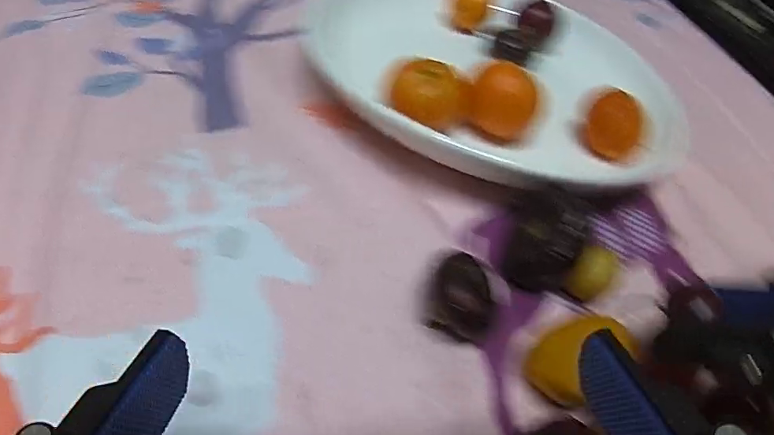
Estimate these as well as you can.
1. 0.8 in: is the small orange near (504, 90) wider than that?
yes
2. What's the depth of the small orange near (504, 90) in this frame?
~24.1 cm
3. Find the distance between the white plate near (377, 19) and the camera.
~33.5 cm
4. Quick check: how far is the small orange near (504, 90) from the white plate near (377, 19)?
~13.7 cm
